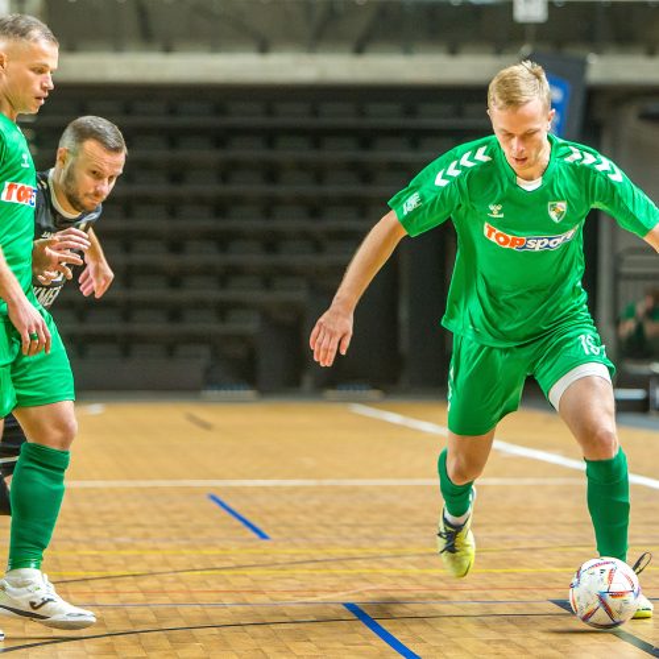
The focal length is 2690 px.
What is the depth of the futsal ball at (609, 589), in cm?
734.0
